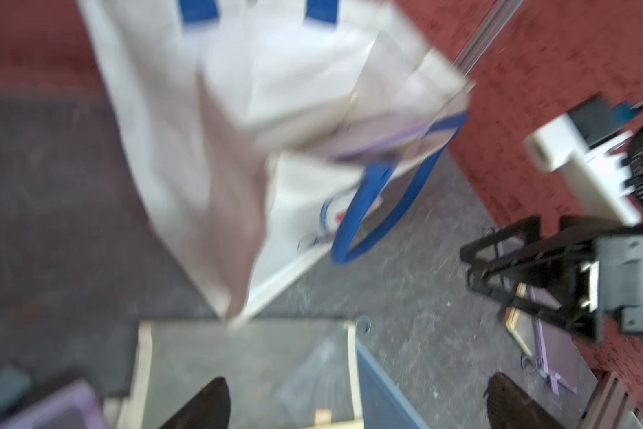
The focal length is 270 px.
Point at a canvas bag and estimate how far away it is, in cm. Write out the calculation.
Pixel: (236, 75)
Endpoints: (128, 164), (450, 64)
Apparent size = √((450 - 128)² + (164 - 64)²) = 337 px
Actual size ≈ 34.6 cm
Distance = focal length · actual size / apparent size = 270 · 34.6 / 337 = 27.7 cm
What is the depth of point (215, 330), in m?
0.297
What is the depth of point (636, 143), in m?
0.186
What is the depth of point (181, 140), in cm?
20.1
